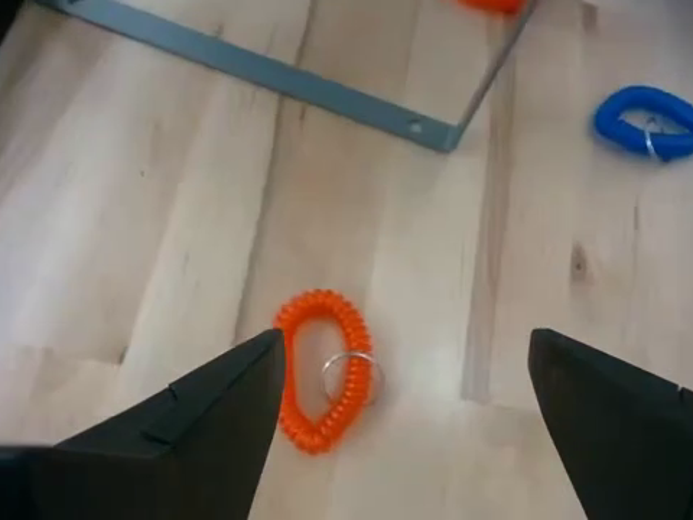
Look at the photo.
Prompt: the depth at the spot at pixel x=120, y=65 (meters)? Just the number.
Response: 0.218

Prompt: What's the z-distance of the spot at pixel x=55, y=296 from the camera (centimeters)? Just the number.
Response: 18.6

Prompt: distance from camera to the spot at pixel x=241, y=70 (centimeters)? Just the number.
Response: 22.2

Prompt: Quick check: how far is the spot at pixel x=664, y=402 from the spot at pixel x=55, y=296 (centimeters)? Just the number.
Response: 20.0

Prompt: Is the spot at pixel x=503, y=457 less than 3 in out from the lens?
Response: Nope.

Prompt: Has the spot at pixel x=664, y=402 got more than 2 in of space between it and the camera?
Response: Yep.

